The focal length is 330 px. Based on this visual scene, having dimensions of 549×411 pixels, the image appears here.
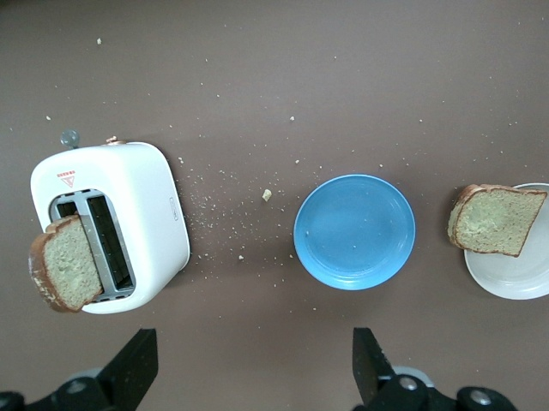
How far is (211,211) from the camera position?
57.1 cm

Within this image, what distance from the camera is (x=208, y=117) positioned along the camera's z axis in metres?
0.54

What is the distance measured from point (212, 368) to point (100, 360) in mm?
223

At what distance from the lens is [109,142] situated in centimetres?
54.5

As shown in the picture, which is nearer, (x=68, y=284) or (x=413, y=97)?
(x=68, y=284)

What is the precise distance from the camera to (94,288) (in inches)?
16.83

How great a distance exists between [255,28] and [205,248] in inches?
14.48

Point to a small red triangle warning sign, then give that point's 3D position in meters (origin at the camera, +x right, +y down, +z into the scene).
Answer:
(67, 181), at (-0.259, -0.034, 0.406)

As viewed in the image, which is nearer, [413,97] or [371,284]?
[413,97]

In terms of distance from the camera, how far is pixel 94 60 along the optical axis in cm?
52.8

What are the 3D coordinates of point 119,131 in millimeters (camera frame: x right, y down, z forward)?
(-262, -130, 550)

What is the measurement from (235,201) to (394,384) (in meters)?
0.48

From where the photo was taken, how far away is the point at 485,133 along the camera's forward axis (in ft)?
1.70

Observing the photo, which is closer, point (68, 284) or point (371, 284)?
point (68, 284)

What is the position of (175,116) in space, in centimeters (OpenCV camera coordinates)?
(-16.6, -15.2, 54.0)

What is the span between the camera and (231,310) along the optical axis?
610mm

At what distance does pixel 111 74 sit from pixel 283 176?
0.32 metres

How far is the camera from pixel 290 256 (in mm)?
581
